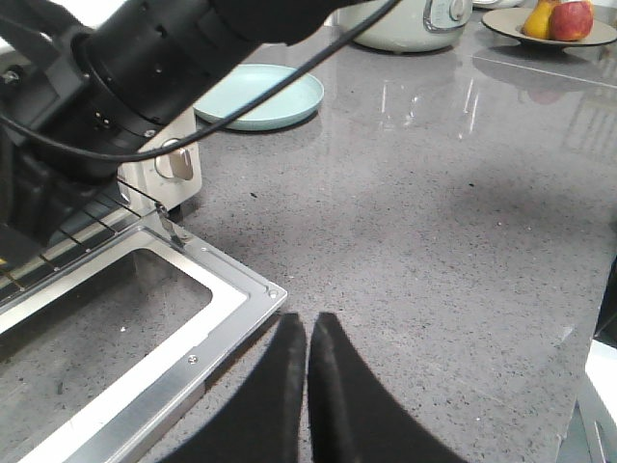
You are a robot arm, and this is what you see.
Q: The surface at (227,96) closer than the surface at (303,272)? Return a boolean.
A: False
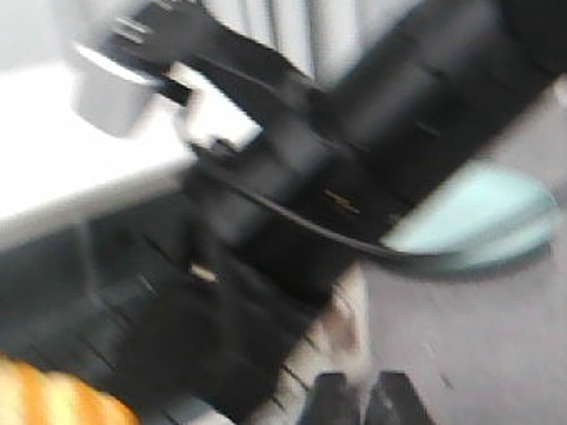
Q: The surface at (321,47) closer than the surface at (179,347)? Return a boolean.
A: False
